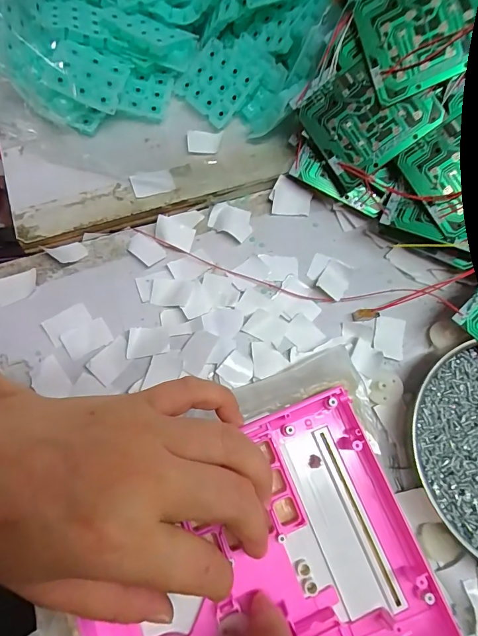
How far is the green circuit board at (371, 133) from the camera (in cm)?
25.6
